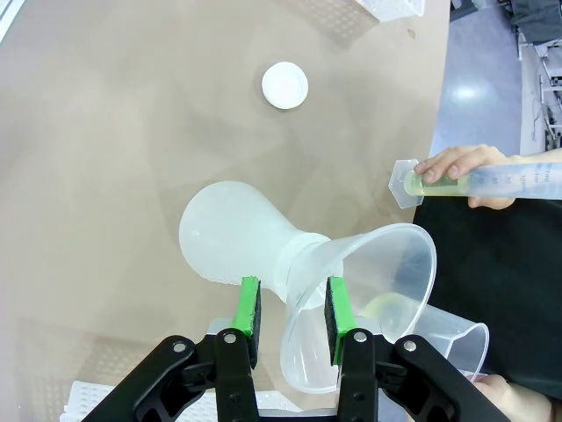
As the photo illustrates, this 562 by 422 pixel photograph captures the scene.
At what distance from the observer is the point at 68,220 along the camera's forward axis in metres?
0.252

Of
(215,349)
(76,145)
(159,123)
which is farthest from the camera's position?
(159,123)

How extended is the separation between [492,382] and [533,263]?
169 mm

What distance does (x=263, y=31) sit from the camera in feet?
1.063

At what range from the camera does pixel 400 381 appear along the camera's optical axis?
0.298 ft

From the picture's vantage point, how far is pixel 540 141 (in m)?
2.941

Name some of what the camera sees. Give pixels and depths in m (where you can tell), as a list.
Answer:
- beaker (457, 346)
- solutions (433, 183): 0.374 m
- frosted flask (227, 236)
- funnel (377, 264): 0.181 m

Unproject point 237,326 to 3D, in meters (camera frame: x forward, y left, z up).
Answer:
(0.107, 0.017, -0.038)

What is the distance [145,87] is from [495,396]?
1.746ft

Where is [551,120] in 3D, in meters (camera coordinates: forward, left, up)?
(3.150, -3.699, 1.332)

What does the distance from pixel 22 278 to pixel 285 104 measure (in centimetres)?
33.8

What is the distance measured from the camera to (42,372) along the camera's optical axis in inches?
9.50

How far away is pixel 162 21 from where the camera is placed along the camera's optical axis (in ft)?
0.885

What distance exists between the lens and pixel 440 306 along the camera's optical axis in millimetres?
439

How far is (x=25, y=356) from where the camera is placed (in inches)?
9.09

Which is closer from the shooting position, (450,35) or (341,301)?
(341,301)

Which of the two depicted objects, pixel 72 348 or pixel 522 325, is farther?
pixel 522 325

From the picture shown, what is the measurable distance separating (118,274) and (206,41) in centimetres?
25.6
